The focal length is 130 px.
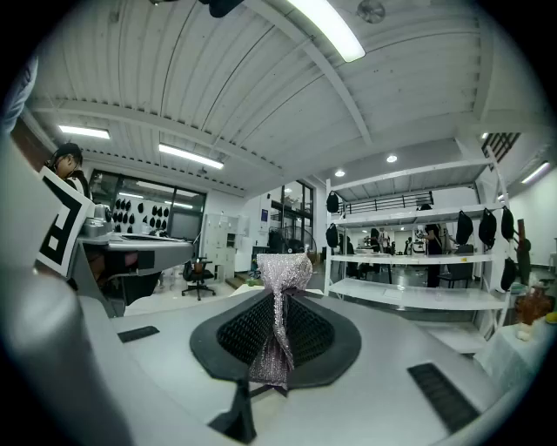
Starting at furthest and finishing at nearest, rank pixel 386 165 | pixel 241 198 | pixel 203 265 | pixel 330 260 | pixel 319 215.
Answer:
1. pixel 319 215
2. pixel 241 198
3. pixel 386 165
4. pixel 203 265
5. pixel 330 260

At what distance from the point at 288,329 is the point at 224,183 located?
4.267 meters

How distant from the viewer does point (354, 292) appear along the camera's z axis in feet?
3.913

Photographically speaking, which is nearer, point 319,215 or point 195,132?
point 195,132

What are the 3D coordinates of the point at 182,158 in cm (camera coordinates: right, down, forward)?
(-220.5, -151.4, 240.4)

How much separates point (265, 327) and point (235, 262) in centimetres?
384.3

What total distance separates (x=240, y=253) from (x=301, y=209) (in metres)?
3.724

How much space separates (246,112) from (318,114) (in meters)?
1.000

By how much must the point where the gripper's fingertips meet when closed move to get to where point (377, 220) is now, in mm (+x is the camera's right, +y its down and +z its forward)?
(1038, -91, 1080)

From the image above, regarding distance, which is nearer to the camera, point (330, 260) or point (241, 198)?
point (330, 260)

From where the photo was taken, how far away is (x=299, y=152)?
2.314m

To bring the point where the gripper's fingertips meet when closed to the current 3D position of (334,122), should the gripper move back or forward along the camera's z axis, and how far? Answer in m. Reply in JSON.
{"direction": "forward", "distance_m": 1.436}

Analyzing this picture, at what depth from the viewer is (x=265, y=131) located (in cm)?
185.3

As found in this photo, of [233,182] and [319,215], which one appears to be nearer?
[233,182]

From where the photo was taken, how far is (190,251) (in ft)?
0.460

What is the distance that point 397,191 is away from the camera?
1.356 metres

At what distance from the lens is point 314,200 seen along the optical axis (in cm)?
634.8

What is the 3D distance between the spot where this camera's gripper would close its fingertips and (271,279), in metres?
0.006

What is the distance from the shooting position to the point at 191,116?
55.32 inches

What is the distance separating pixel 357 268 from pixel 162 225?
180.92 inches

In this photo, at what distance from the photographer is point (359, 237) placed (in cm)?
397.7

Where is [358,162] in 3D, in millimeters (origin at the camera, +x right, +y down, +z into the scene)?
(2154, -1686, 3055)

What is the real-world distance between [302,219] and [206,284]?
15.597ft

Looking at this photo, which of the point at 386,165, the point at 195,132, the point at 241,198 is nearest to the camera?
the point at 195,132

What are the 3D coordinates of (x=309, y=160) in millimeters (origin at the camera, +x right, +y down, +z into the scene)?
(619, -1295, 2473)

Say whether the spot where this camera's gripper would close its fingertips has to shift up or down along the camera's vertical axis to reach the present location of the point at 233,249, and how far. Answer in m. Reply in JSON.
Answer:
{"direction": "down", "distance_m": 0.663}

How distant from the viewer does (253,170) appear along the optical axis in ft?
9.893
